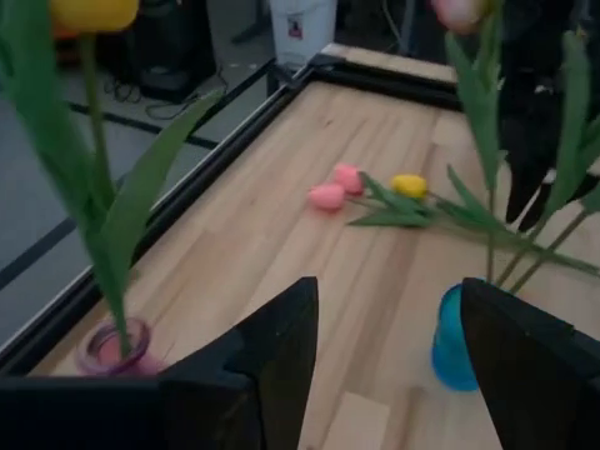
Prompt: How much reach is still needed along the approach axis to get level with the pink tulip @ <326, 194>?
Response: 15.1 inches

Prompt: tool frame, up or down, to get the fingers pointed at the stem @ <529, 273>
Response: Down

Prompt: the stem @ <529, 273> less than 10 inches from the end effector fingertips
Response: No

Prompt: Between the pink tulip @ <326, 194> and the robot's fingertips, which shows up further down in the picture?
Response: The robot's fingertips

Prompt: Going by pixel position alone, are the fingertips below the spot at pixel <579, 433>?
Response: No

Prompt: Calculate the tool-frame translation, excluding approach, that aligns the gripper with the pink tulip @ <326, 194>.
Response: Left: 2.0 inches / down: 2.9 inches

